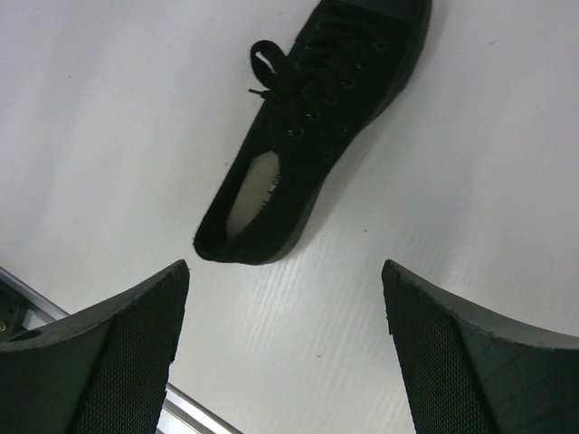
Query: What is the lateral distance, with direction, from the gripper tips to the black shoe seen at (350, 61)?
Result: right: 4.4 centimetres
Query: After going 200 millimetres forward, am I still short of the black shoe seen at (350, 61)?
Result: no
